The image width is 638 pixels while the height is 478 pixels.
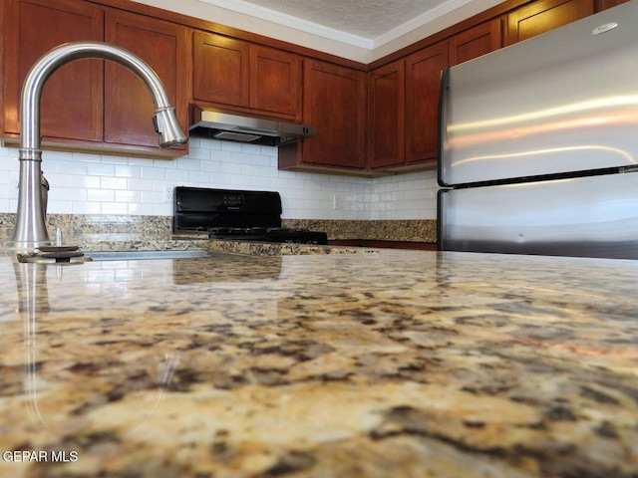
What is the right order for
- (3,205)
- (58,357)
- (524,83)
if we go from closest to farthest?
(58,357) → (524,83) → (3,205)

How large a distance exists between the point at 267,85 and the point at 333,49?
85 cm

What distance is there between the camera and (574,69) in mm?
2066

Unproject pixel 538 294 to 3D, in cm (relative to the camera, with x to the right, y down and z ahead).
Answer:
(20, 5, 42)

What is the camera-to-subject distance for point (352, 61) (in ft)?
11.7

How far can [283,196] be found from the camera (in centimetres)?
364

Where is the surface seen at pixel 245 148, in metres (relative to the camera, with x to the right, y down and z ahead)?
(-0.54, -0.66, 3.46)

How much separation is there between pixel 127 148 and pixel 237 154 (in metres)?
0.88

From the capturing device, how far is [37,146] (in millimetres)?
1125

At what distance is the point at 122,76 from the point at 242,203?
3.69 ft

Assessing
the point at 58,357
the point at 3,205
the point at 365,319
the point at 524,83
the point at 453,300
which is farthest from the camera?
the point at 3,205

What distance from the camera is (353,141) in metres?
3.57

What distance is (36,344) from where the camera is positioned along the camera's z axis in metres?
0.23

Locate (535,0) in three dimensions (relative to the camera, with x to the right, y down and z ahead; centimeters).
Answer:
(117, -128, 253)

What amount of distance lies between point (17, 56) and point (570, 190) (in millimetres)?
2776

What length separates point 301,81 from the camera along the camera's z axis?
3.33 meters

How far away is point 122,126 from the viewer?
105 inches

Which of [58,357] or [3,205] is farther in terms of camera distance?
[3,205]

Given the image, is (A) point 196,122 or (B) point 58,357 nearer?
(B) point 58,357

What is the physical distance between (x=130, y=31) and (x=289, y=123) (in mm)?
1064

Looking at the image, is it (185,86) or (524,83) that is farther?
(185,86)

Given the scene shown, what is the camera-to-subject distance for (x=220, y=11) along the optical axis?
10.4 feet

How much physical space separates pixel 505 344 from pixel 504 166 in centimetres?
228
